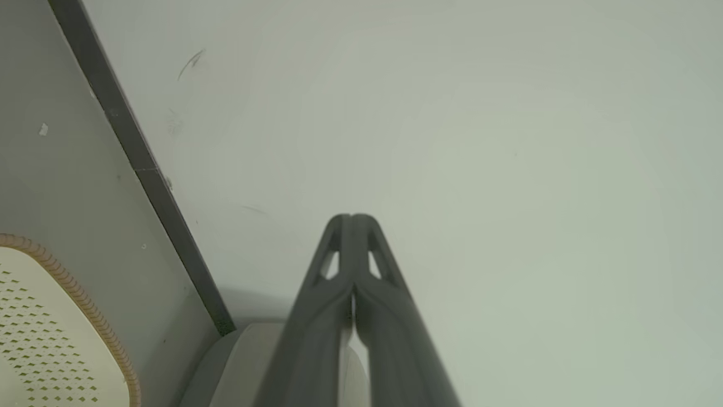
The distance between the camera and the spot at pixel (418, 98) comes out to 564 mm.
From the lens, the spot at pixel (663, 4) is about 472 mm away.
Of the spot at pixel (640, 2) and the spot at pixel (199, 237), the one nearer the lens is the spot at pixel (640, 2).
distance from the spot at pixel (663, 4) to the spot at pixel (418, 98) is roughly 319 mm
The range from the camera to the spot at pixel (136, 9) is 522 mm.
